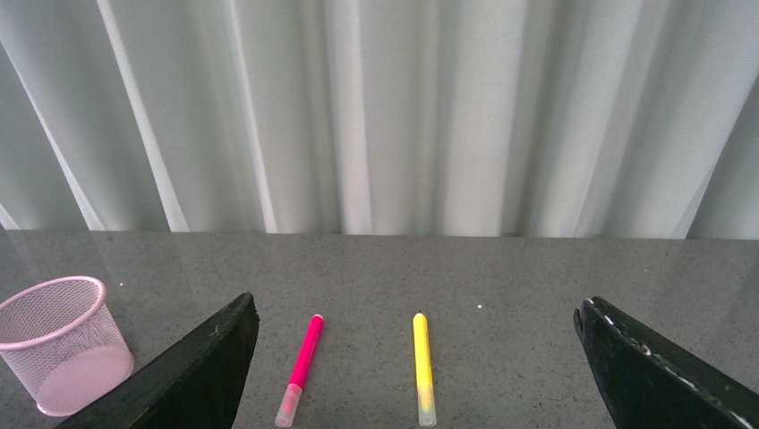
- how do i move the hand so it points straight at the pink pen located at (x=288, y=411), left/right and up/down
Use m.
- Left by 0.094 metres / down by 0.266 metres
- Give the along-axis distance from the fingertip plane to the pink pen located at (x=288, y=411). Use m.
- Around 0.146 metres
